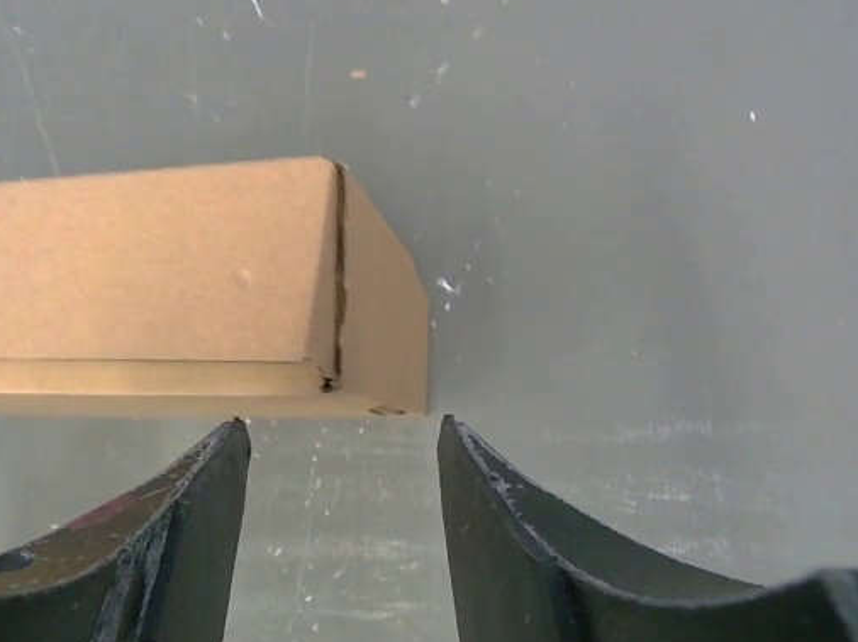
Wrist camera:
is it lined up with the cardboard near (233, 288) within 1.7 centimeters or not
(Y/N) N
